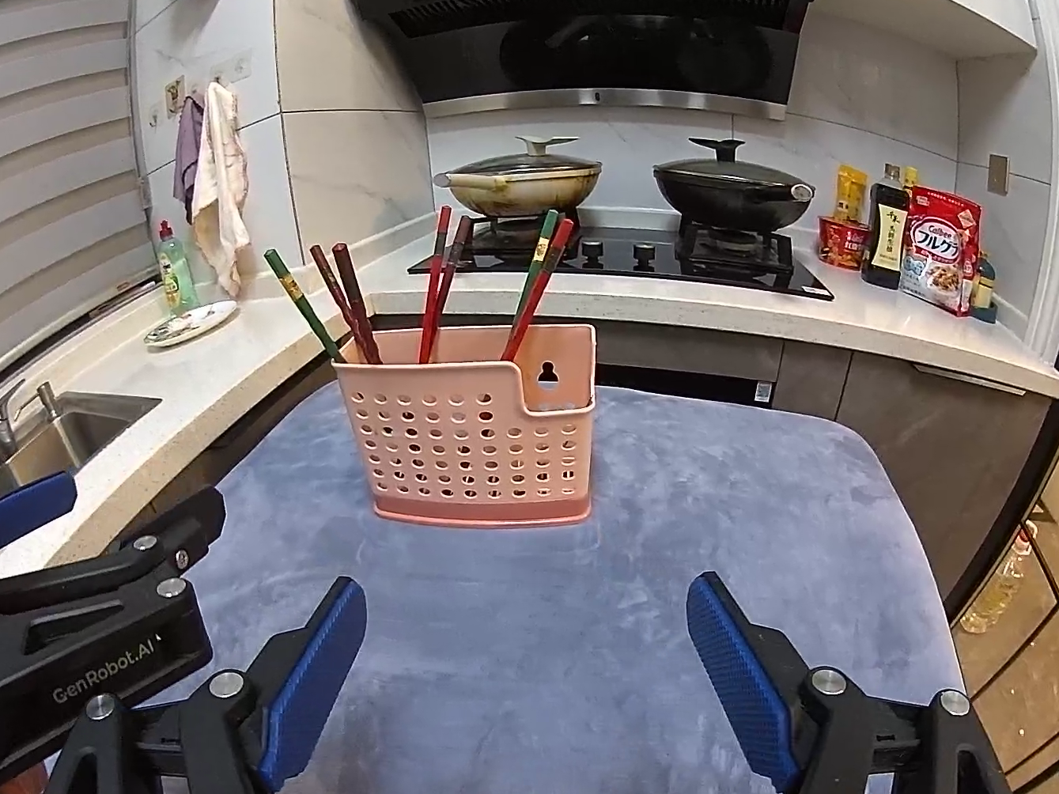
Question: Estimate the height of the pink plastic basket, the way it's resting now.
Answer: 14.2 cm

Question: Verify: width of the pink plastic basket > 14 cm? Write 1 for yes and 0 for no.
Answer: 1

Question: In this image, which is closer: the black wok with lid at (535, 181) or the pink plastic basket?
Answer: The pink plastic basket

